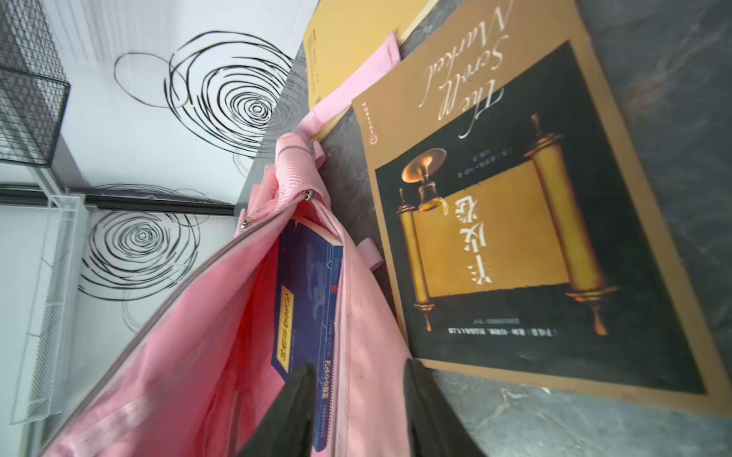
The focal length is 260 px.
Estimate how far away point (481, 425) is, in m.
0.159
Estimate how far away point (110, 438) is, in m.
0.148
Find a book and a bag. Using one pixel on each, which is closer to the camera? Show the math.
Book: at (542, 286), depth ≈ 12.3 cm
Bag: at (184, 365), depth ≈ 18.4 cm
Depths: 12.3 < 18.4
Answer: book
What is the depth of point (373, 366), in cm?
17.0
